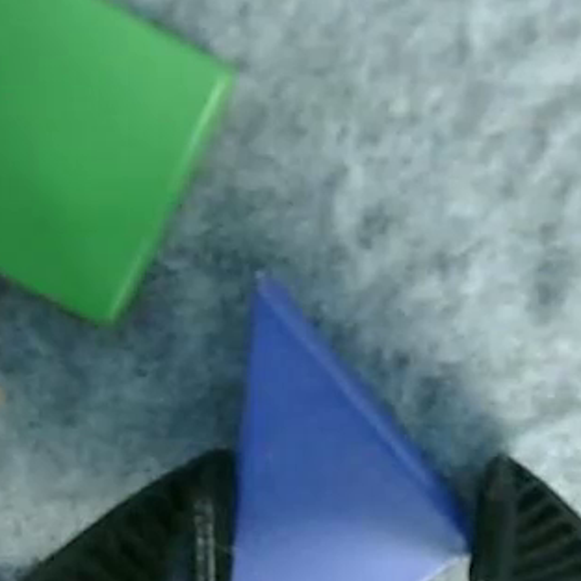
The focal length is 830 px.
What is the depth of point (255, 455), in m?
0.108
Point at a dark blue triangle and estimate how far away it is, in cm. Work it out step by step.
Location: (325, 502)
Endpoints: (235, 493), (468, 517)
Span in the image = sqrt((468 - 235)^2 + (517 - 493)^2) = 234 px
Real span ≈ 3.1 cm
Depth = focal length * real span / span in the image = 830 * 3.1 / 234 = 11.0 cm
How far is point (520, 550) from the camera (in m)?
0.100
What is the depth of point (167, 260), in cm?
11.2
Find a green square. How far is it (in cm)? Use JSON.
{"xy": [45, 117], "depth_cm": 9.8}
